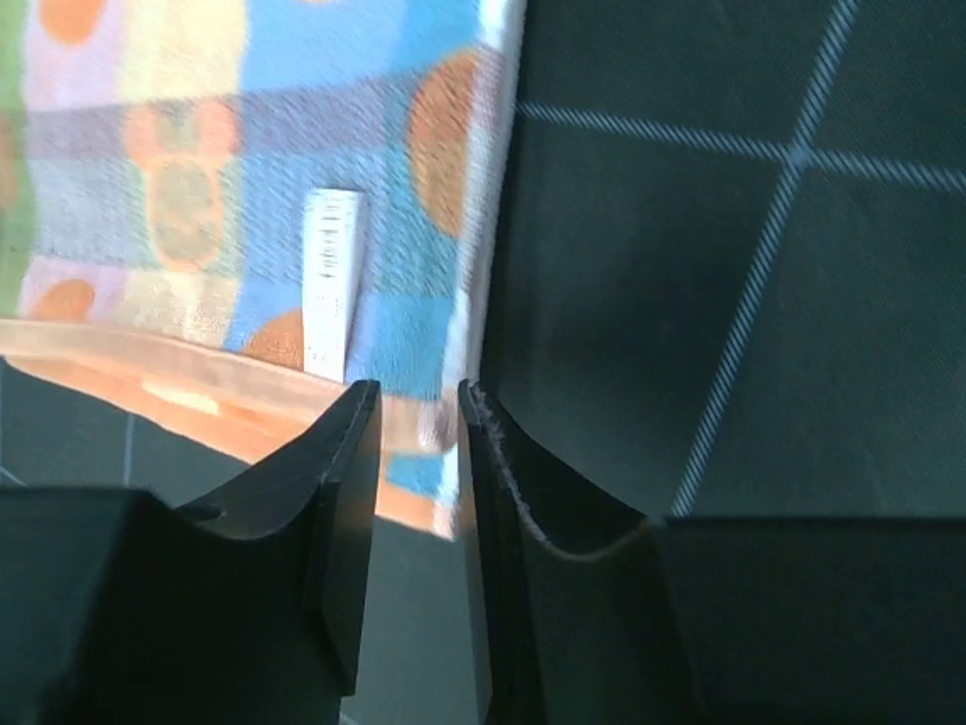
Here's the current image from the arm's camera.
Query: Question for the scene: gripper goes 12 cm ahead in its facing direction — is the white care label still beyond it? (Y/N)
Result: N
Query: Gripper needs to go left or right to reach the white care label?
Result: Left
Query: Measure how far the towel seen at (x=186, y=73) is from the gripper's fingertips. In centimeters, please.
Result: 15 cm
